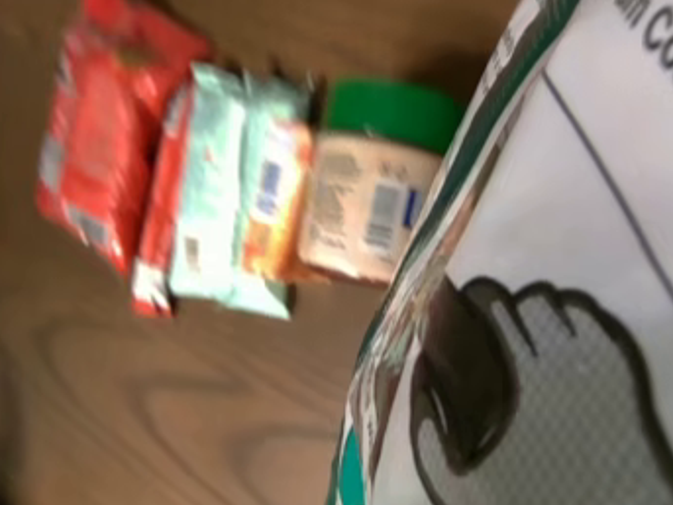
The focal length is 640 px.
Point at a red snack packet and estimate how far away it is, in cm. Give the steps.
Position in the image: (152, 299)
Edge pixels: (149, 316), (171, 103)
Apparent span = √((171 - 149)² + (316 - 103)²) = 214 px
Physical span ≈ 13.4 cm
Distance from the camera = focal length × physical span / apparent span = 640 × 13.4 / 214 = 40.1 cm
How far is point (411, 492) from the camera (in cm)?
7.7
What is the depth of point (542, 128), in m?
0.08
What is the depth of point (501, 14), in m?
0.30
